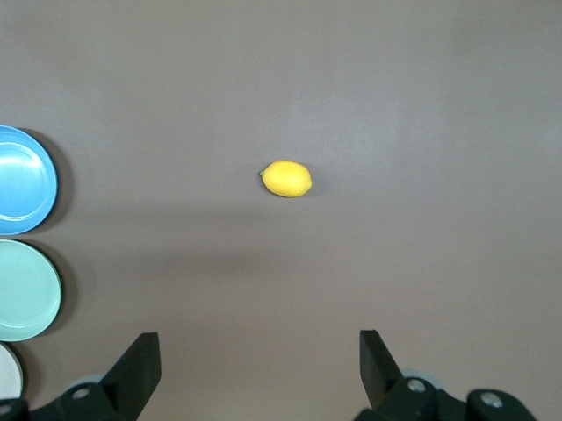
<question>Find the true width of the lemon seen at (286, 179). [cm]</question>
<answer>6.2</answer>
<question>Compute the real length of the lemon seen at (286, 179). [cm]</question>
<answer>8.7</answer>
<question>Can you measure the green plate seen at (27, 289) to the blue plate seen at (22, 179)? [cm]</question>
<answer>21.4</answer>
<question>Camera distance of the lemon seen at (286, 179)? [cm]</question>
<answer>57.4</answer>
